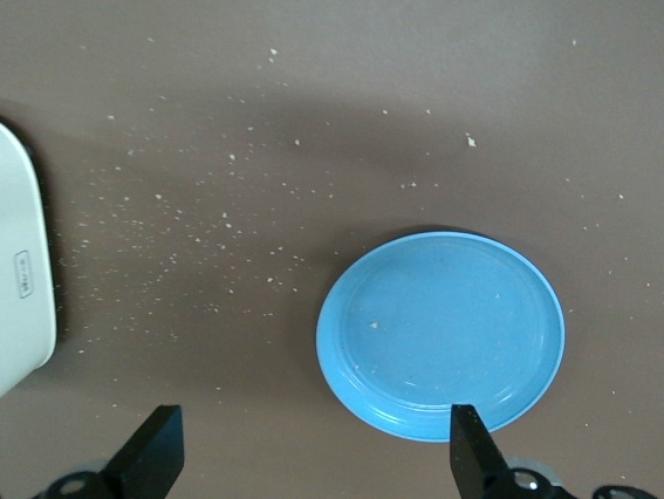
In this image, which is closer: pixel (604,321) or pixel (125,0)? Pixel (125,0)
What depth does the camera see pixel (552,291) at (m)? About 0.335 m
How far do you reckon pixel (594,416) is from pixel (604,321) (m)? About 0.100 m
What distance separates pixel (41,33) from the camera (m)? About 0.326 m
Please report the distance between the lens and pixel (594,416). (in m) About 0.407 m
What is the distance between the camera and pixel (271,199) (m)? About 0.358 m
